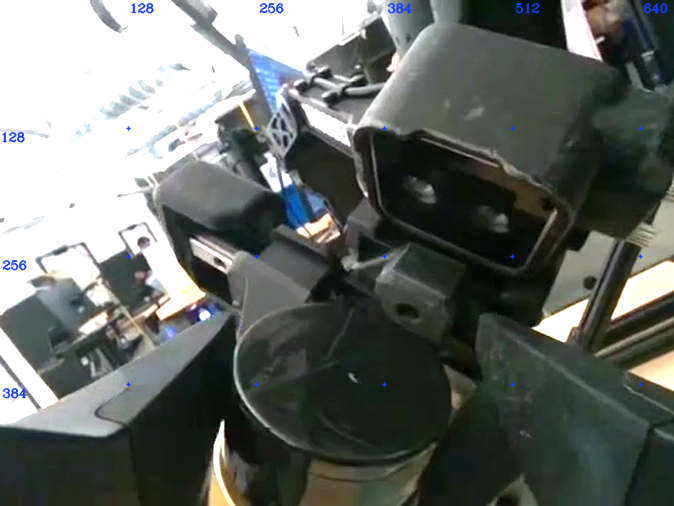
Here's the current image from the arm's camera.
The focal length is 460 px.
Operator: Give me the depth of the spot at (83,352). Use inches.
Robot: 146.5 inches
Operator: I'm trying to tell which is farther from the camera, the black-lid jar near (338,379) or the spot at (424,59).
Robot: the spot at (424,59)
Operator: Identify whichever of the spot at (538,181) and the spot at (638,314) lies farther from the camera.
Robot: the spot at (638,314)
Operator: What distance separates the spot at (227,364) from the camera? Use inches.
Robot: 3.6 inches
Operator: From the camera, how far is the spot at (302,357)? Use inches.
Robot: 3.4 inches
